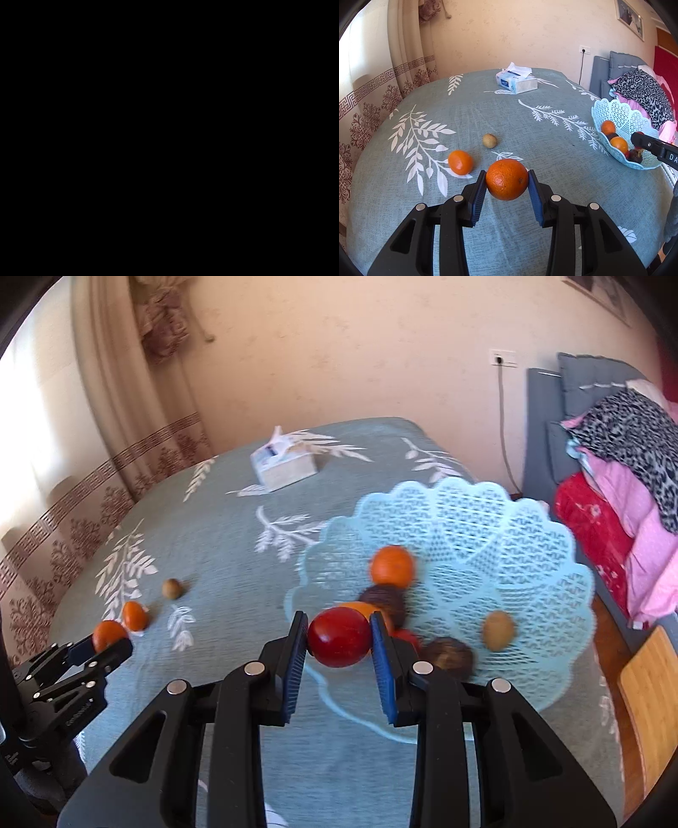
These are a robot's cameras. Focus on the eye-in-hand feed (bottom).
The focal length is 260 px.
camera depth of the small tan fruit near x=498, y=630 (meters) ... 0.146
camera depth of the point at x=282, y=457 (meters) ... 0.395
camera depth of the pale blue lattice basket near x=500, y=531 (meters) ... 0.197
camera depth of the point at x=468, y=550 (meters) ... 0.218
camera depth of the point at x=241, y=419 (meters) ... 1.050
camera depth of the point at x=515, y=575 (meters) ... 0.180
